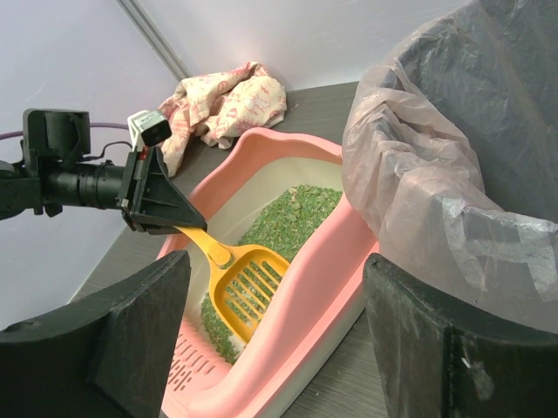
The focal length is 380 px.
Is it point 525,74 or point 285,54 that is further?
point 285,54

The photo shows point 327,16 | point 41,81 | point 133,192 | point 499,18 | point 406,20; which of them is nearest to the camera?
point 499,18

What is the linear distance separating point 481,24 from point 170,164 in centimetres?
69.3

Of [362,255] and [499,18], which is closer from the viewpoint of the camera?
[499,18]

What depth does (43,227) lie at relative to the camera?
794 millimetres

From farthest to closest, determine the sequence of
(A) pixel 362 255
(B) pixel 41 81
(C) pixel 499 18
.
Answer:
(B) pixel 41 81 > (A) pixel 362 255 > (C) pixel 499 18

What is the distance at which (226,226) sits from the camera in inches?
24.34

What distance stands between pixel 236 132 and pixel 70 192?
1.306ft

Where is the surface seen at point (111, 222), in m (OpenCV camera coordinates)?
(-0.409, 0.033, 0.919)

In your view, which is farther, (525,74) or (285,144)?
(285,144)

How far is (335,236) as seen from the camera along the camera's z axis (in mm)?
373

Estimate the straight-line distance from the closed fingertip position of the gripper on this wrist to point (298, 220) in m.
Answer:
0.426

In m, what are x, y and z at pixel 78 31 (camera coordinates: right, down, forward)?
(-0.442, -0.391, 0.831)

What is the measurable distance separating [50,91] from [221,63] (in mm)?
387

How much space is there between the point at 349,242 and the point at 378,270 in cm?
26.1

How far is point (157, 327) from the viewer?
0.112 metres

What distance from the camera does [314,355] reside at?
1.254 ft

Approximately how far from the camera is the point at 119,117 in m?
0.916

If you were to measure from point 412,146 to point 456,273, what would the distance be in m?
0.077

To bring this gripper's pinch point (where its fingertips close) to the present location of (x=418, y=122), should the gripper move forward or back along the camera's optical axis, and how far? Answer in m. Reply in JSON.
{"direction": "forward", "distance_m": 0.096}

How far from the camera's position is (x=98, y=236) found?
2.949 feet

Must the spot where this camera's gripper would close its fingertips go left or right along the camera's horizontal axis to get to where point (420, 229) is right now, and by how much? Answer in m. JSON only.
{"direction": "right", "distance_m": 0.073}

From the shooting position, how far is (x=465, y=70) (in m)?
0.276

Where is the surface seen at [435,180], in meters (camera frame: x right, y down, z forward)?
(0.077, -0.014, 0.184)

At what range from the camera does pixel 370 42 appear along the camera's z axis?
0.717m

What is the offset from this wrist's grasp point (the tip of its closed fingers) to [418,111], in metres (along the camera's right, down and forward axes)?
(0.092, -0.083, 0.093)

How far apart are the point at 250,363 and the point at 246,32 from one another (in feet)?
2.364
